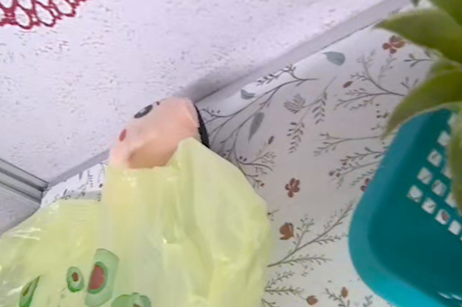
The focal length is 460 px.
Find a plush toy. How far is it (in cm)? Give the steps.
Pixel: (169, 123)
Edge pixels: (109, 155), (199, 116)
Size in pixels = √((199 − 109)² + (155 − 116)²) = 98 px
Physical size ≈ 10.1 cm
Depth = focal length × physical size ÷ size in pixels = 460 × 10.1 ÷ 98 = 47.4 cm
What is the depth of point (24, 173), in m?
0.832
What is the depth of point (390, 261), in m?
0.236
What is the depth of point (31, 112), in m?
0.677
